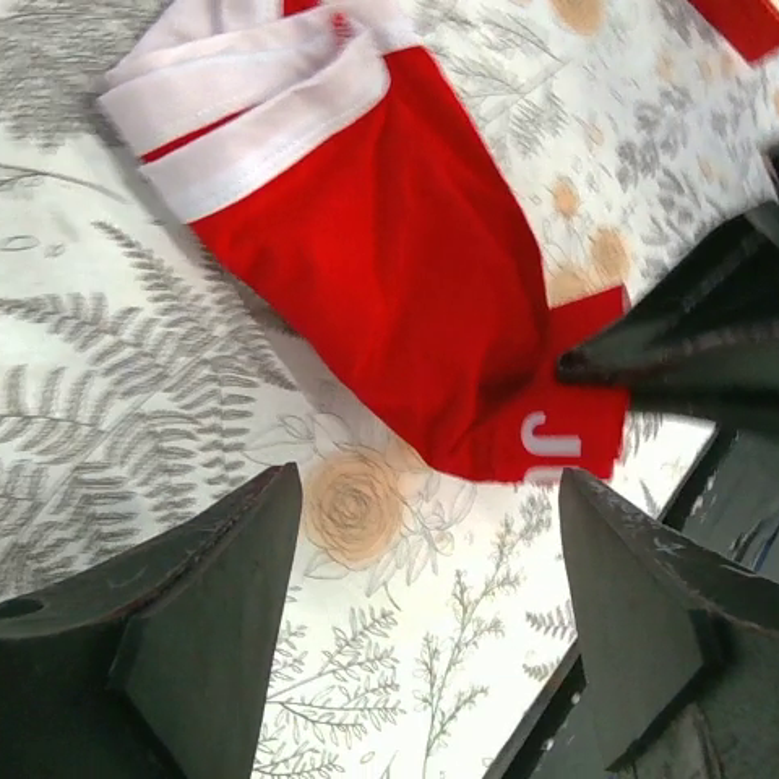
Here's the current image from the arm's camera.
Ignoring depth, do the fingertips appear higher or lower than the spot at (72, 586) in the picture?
higher
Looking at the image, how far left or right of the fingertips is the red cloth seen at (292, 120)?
4 cm left
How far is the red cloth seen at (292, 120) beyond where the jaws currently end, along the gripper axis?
12 cm
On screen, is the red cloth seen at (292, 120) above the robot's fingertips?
yes
